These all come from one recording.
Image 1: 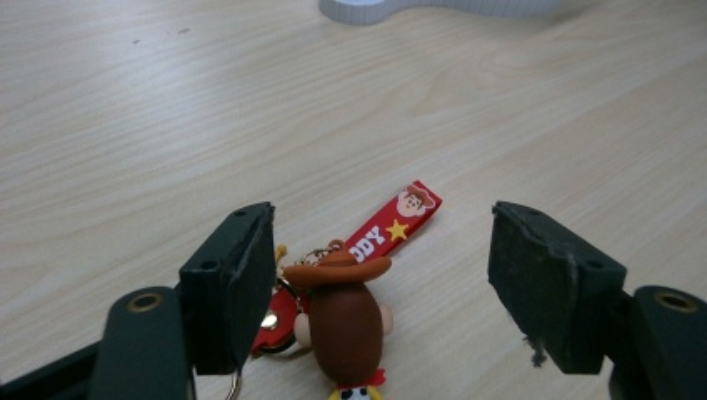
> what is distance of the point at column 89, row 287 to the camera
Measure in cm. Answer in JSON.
{"value_cm": 15}
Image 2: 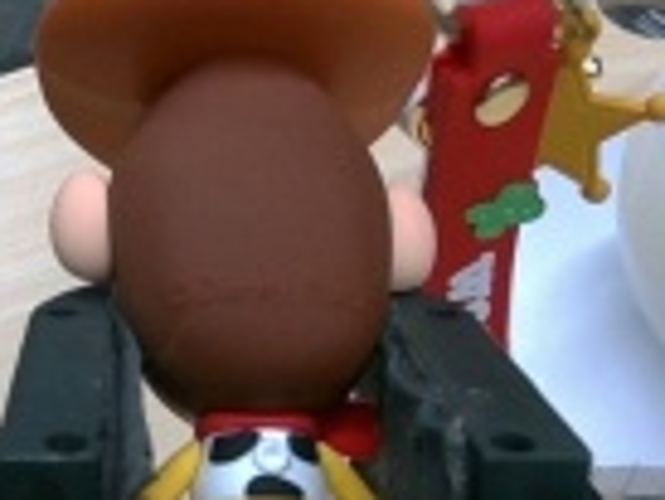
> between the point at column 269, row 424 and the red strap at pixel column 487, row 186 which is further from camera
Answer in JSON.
{"value": "red strap at pixel column 487, row 186"}
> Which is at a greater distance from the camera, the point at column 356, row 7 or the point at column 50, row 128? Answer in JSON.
{"value": "point at column 50, row 128"}
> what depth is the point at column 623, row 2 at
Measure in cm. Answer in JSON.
{"value_cm": 49}
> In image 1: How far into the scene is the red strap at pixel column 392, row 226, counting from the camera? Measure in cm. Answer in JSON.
{"value_cm": 17}
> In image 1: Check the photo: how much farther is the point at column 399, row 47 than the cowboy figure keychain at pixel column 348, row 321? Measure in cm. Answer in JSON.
{"value_cm": 14}
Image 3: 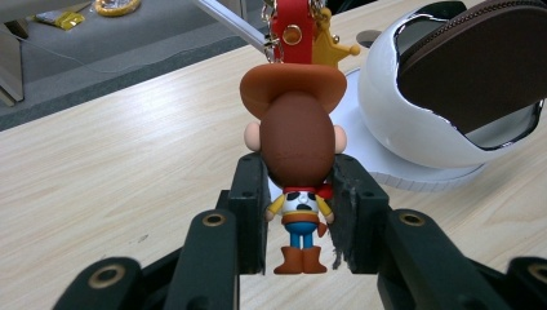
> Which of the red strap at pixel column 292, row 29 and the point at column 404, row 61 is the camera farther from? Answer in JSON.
{"value": "point at column 404, row 61"}
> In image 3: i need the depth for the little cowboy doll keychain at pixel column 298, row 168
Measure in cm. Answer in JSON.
{"value_cm": 9}
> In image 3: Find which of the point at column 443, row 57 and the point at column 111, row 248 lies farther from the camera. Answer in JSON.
{"value": "point at column 111, row 248"}
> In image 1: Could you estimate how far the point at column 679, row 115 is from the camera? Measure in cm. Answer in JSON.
{"value_cm": 24}
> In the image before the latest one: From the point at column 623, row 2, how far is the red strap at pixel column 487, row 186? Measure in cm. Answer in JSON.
{"value_cm": 34}
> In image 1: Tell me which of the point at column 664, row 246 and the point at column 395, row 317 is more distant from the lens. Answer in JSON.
{"value": "point at column 664, row 246"}
